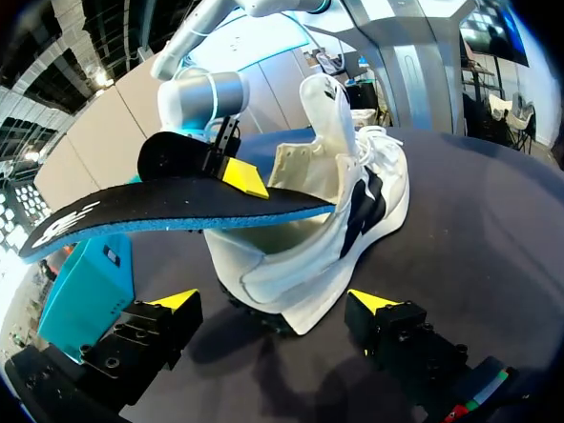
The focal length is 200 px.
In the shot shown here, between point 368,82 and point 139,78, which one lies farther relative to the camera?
point 368,82

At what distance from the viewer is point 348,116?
148 millimetres

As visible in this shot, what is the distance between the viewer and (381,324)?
0.067 metres

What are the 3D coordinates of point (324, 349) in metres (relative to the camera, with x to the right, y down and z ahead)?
(0.039, 0.119, 0.143)

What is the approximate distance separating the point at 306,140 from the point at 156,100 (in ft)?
6.302

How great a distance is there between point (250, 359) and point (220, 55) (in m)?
2.151

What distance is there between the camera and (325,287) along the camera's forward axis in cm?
16.1

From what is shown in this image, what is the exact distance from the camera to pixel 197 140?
20.0cm

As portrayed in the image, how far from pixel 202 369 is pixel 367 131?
1.067 feet

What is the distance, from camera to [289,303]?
0.147 m

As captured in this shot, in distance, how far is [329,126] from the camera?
0.174m

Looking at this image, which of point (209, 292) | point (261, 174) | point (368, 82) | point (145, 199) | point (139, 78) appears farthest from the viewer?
point (368, 82)

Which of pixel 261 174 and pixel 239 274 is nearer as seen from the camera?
pixel 239 274

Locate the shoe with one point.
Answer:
[323,223]

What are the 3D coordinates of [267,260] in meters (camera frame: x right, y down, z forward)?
(-0.009, 0.032, 0.127)

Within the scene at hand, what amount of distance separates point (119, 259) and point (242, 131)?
84.21 inches

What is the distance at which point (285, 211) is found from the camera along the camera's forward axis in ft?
0.379

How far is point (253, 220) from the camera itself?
10.0 cm
